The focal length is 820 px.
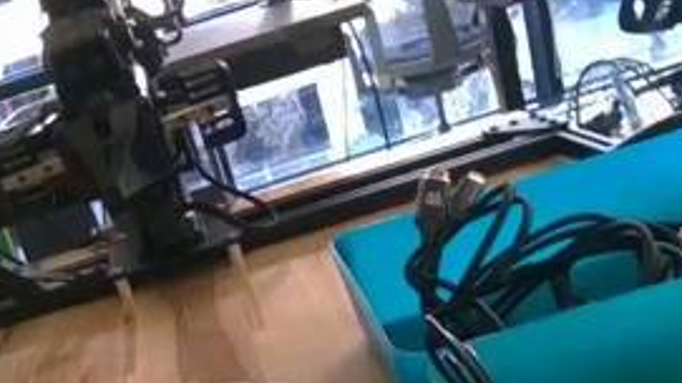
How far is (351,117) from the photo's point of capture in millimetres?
3481

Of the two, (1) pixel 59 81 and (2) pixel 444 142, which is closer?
(1) pixel 59 81

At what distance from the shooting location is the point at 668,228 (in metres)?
0.50

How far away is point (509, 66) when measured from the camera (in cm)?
280.7

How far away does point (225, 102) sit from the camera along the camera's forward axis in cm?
59.1

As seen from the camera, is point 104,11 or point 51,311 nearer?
point 104,11

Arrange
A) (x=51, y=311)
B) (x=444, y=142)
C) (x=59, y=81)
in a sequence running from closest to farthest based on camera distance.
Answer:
(x=59, y=81)
(x=51, y=311)
(x=444, y=142)

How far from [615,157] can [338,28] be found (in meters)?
0.64

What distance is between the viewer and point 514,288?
0.51 meters

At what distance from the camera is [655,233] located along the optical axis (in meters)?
0.49

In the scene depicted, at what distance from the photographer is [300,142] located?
337.8 centimetres

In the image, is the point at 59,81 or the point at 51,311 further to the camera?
the point at 51,311

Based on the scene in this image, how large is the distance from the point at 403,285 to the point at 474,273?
6.0 cm

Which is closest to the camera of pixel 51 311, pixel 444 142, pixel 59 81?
pixel 59 81

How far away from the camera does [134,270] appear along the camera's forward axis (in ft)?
2.41

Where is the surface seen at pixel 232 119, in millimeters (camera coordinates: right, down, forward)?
(-80, -52, 600)

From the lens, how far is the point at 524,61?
331.0cm

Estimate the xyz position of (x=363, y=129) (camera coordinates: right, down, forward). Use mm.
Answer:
(77, -249, 3510)

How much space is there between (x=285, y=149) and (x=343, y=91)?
331 mm

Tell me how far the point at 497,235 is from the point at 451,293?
0.04 metres

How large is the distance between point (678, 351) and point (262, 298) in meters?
0.34

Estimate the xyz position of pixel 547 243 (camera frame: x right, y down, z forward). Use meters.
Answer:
(0.118, 0.032, 0.508)

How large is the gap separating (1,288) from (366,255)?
378 millimetres
